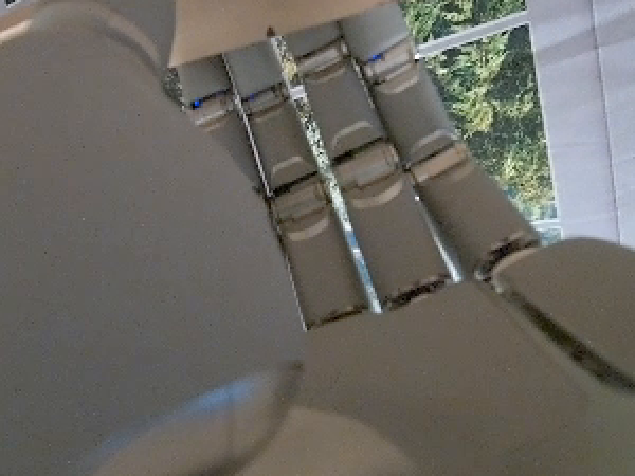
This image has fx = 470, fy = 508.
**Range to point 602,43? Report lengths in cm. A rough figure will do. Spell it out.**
forty-four centimetres

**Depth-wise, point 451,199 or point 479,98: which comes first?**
point 451,199

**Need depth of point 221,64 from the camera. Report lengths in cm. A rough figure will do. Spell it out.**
thirteen centimetres

